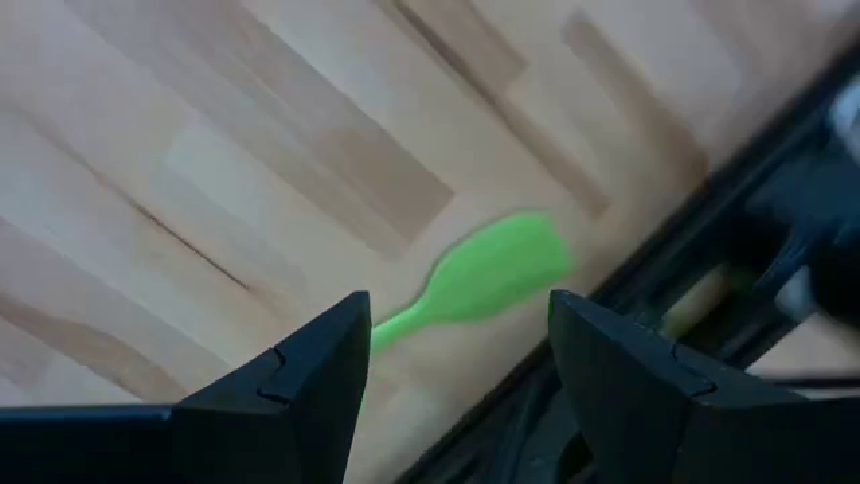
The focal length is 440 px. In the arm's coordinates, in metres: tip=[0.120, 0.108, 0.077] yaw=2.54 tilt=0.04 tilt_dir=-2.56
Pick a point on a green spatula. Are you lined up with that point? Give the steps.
Green spatula: at (512, 260)
Going straight down, the gripper lands at: (450, 218)
Gap right in the image ≈ 0.028 m
Gap up in the image ≈ -0.020 m
Image right, in the arm's axes = (cos(yaw), sin(yaw)) = (cos(2.54), sin(2.54)) = (-0.824, 0.566)
Image up, in the arm's axes = (-sin(yaw), cos(yaw)) = (-0.566, -0.824)
Move = gap right × image right + gap up × image up = 0.028 × (-0.824, 0.566) + (-0.020) × (-0.566, -0.824) = (-0.012, 0.032) m
Goal = tip + move = (0.120, 0.108) + (-0.012, 0.032) = (0.108, 0.140) m
Length of the move = √((-0.012)² + 0.032²) = 0.034 m
Lined up (within 0.02 m)? 0.034 ≥ 0.02, so no
